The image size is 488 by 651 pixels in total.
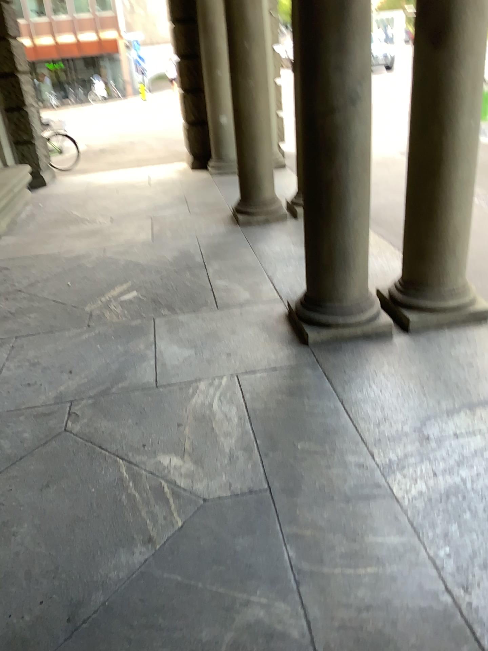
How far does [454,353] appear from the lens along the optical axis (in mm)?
3143

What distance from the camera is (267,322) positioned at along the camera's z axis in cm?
369

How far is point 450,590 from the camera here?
184 cm

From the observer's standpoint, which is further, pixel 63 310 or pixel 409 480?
pixel 63 310

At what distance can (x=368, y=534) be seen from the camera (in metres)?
2.08

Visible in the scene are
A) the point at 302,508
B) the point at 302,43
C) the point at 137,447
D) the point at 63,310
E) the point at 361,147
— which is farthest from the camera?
the point at 63,310

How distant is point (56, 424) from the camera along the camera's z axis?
2.87 metres

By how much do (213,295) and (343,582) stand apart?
102 inches

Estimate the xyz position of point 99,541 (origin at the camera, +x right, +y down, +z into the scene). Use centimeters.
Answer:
(-58, 89, 216)

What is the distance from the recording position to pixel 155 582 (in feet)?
6.46

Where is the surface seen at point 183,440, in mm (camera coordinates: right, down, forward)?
(-297, 603, 2674)

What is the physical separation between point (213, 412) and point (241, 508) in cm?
69

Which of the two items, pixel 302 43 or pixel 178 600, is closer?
pixel 178 600

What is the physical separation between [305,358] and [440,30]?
1975 millimetres

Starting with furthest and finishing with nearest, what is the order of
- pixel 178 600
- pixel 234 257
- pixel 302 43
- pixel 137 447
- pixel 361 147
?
pixel 234 257
pixel 361 147
pixel 302 43
pixel 137 447
pixel 178 600

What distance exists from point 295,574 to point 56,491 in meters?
1.15

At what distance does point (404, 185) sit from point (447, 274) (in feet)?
2.10

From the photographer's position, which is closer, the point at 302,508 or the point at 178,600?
the point at 178,600

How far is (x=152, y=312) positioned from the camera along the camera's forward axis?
13.1ft

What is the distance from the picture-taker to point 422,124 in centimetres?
319

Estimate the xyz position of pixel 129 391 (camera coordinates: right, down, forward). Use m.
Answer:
(-0.65, 0.42, 3.10)

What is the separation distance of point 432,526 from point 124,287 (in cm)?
310

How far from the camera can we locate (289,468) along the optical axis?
2432mm
